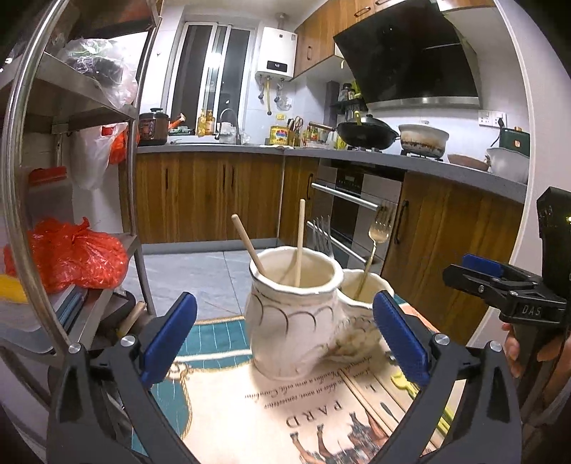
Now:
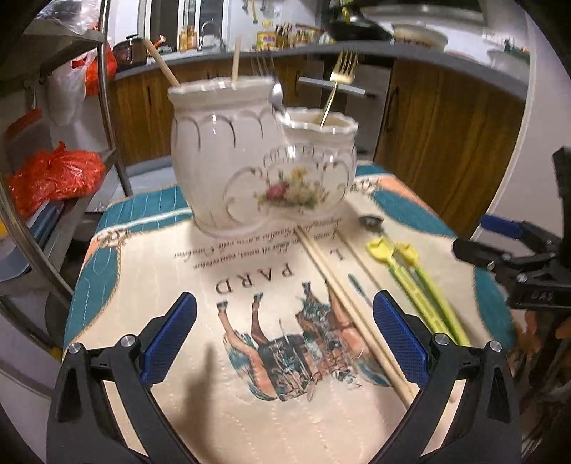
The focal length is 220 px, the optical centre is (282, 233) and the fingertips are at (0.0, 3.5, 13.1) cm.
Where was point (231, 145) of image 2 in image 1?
[311, 332]
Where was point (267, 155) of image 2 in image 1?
[332, 332]
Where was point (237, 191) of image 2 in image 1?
[307, 358]
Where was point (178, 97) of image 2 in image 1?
[271, 291]
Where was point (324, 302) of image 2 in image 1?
[366, 425]
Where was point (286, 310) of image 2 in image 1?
[340, 433]
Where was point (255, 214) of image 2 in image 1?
[312, 366]
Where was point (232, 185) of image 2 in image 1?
[306, 356]
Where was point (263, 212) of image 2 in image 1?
[316, 362]
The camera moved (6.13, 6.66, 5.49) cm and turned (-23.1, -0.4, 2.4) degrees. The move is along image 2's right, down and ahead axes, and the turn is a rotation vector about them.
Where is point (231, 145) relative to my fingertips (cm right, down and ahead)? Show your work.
In image 1: (311, 332)
Lens distortion: too large to triangulate
Depth ≈ 13.4 cm
Right of the camera ≈ -3.4 cm
Down from the camera ≈ -5.9 cm
Offset = (right, down, depth) − fingertips = (-3.4, -5.9, 13.4) − (0.0, 3.5, 13.1) = (-3.4, -9.4, 0.3) cm
Would the fingertips close on that exact spot? no
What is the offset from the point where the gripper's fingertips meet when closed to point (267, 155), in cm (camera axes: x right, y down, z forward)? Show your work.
In image 1: (332, 332)
Lens distortion: too large to triangulate
Depth ≈ 15.2 cm
Right of the camera ≈ -1.1 cm
Down from the camera ≈ -5.7 cm
Offset = (right, down, depth) − fingertips = (-1.1, -5.7, 15.2) − (0.0, 3.5, 13.1) = (-1.1, -9.2, 2.1) cm
Would the fingertips close on that exact spot? no
